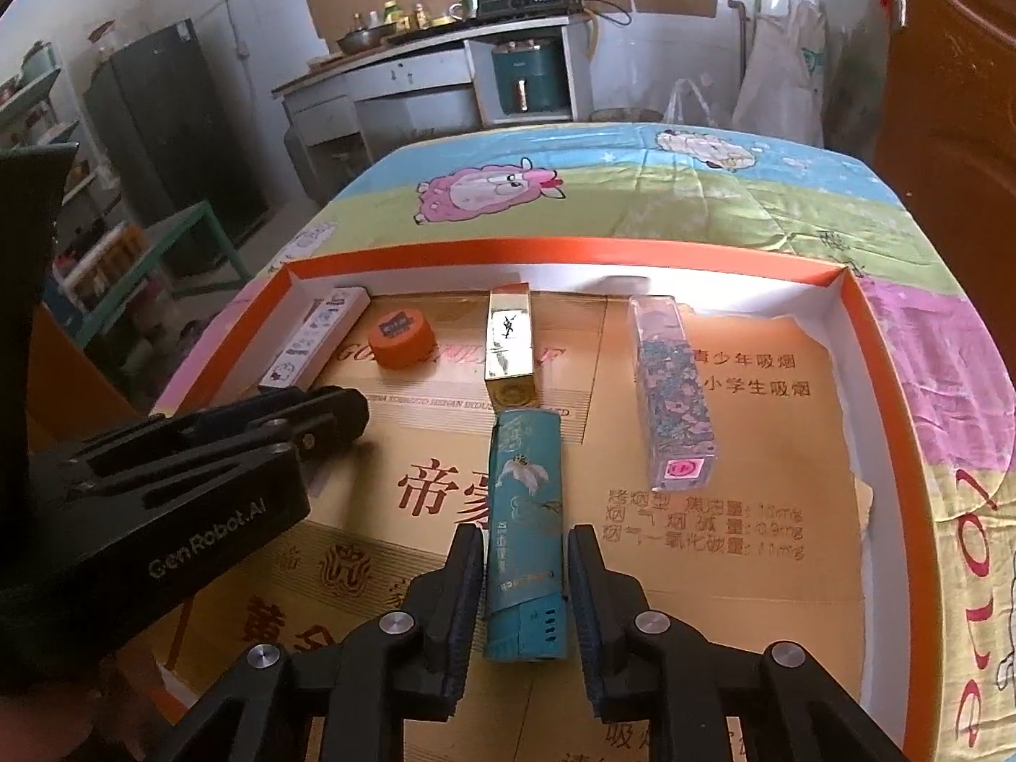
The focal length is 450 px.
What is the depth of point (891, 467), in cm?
11.2
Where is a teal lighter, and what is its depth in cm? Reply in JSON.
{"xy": [522, 590], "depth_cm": 11.1}
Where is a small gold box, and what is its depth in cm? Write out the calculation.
Pixel: (510, 385)
Edge pixels: (486, 349), (533, 345)
Size in pixels = sqrt((533 - 486)^2 + (349 - 345)^2) = 47 px
True size: about 1.8 cm
Depth = focal length * true size / size in pixels = 450 * 1.8 / 47 = 17.2 cm
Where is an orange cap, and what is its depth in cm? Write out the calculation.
Pixel: (402, 340)
Edge pixels: (372, 351), (429, 325)
Size in pixels = sqrt((429 - 372)^2 + (351 - 325)^2) = 63 px
True size: about 2.8 cm
Depth = focal length * true size / size in pixels = 450 * 2.8 / 63 = 20.0 cm
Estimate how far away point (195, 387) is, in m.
0.177
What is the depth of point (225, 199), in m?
1.855
